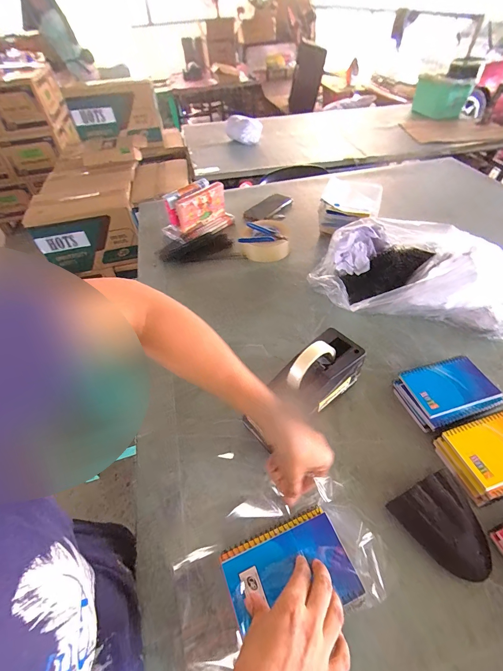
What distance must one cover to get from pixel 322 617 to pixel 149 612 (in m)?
0.220

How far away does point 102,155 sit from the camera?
189.7 centimetres

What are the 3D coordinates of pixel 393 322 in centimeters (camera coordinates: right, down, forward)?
(29.9, -2.8, 64.6)

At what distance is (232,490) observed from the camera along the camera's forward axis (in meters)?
0.435

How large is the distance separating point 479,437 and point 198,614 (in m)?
0.436

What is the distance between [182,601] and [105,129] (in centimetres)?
260.8

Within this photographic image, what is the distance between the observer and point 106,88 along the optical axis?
213.5cm

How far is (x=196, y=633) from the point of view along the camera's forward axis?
344mm

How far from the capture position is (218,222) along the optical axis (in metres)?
0.958

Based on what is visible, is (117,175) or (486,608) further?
(117,175)

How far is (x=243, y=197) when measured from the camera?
1.110m

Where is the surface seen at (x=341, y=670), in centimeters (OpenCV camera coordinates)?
(7.5, 27.8, 25.4)

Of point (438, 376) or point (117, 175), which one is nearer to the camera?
point (438, 376)

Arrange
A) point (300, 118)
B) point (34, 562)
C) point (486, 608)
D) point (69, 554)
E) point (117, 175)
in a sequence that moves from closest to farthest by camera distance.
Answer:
point (34, 562) < point (69, 554) < point (486, 608) < point (117, 175) < point (300, 118)

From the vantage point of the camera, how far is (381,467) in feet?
1.481

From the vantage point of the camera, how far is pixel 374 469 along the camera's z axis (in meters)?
0.450

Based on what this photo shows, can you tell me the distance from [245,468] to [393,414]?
260 mm

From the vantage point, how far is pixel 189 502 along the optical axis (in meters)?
0.435

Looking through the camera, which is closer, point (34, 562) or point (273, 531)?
point (34, 562)

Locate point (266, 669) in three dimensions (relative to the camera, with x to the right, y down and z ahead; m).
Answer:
(0.011, 0.243, 0.223)

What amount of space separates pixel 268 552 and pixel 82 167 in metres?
2.440

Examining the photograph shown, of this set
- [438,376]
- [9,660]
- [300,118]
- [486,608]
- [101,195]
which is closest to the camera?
[9,660]

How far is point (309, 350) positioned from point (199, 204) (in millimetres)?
638
